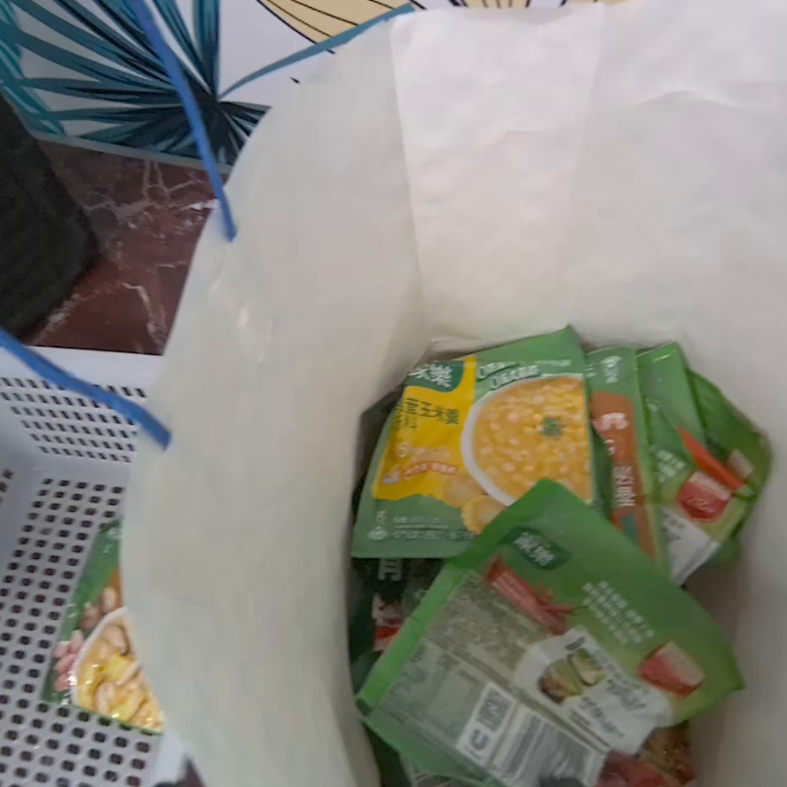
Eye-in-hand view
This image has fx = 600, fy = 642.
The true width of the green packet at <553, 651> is 12.9 centimetres.
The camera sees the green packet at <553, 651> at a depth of 27.2 centimetres.
